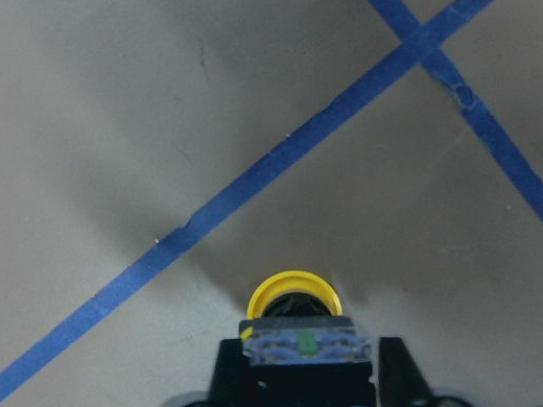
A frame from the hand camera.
Is distance camera to the spot at [186, 207] smaller than 11 cm? Return a boolean.
false
Checking: how far is the spot at [18, 218] from my camera right now? In cm, please.
20.1 cm
What's the depth of the spot at [195, 0] in this frame? In cm, please.
18.9 cm
How far away does the spot at [511, 360] sit from the point where this was shot? In cm, please.
20.5 cm
Tell me how far into the scene the spot at [316, 175] sits, measured from the camera. In cm, please.
19.7 cm
What's the camera depth reading for the spot at [242, 15]? In cm, please.
18.9 cm
How much distance separates the camera from the spot at [170, 229]? In cm, please.
20.1 cm
